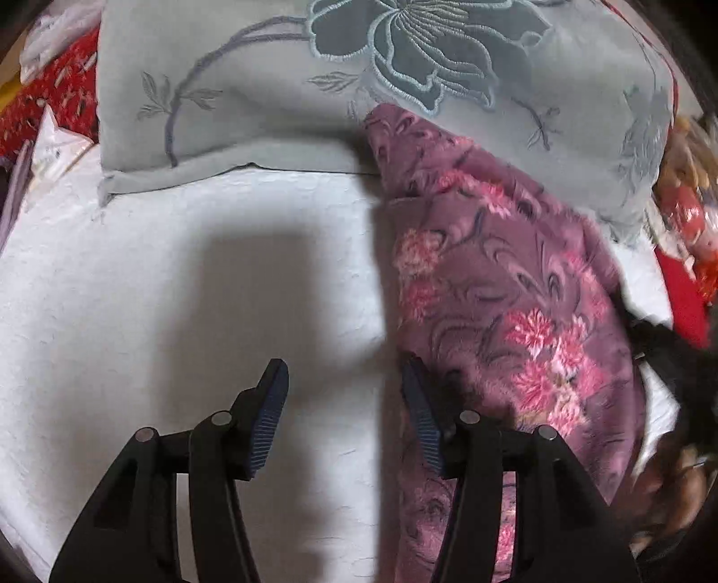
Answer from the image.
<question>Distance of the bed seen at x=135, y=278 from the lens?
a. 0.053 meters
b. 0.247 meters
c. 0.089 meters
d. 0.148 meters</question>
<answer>d. 0.148 meters</answer>
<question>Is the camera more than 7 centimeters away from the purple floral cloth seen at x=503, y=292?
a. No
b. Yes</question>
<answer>b. Yes</answer>
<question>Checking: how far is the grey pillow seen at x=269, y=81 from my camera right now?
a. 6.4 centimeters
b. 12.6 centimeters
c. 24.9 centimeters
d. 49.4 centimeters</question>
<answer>b. 12.6 centimeters</answer>
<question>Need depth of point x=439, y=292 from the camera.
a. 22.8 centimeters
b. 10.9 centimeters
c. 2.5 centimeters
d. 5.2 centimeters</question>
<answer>b. 10.9 centimeters</answer>
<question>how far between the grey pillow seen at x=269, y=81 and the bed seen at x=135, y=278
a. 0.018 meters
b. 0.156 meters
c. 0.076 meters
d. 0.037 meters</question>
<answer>b. 0.156 meters</answer>
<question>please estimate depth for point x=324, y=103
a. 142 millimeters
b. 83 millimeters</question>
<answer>a. 142 millimeters</answer>
